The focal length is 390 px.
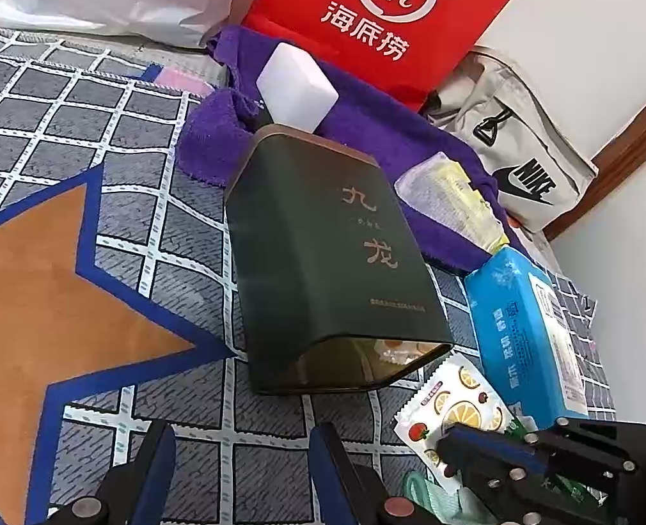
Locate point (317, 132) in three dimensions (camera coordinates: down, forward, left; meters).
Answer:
(-0.115, 0.333, 0.001)

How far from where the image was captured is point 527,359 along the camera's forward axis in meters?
0.252

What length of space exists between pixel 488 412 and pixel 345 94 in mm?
337

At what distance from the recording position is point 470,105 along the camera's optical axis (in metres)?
0.462

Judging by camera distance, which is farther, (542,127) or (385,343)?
(542,127)

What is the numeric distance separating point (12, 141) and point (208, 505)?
217 mm

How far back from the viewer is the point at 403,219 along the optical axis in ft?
0.663

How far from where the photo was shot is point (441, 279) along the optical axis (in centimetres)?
31.6

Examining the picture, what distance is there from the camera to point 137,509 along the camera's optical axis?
0.211 feet

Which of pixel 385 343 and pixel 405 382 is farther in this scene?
pixel 405 382

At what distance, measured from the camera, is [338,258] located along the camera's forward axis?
0.496 feet

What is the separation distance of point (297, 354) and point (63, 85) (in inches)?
9.63

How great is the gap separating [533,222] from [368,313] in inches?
22.09

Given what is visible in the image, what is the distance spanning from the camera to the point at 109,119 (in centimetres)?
21.3

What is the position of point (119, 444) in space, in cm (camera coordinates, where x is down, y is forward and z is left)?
(6.5, 11.8, 7.3)

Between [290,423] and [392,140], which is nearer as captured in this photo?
[290,423]

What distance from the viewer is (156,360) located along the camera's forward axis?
5.70 inches

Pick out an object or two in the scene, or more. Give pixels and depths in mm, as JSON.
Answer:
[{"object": "grey Nike bag", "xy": [517, 164], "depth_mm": 490}, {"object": "tin", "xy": [332, 273], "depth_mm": 144}]
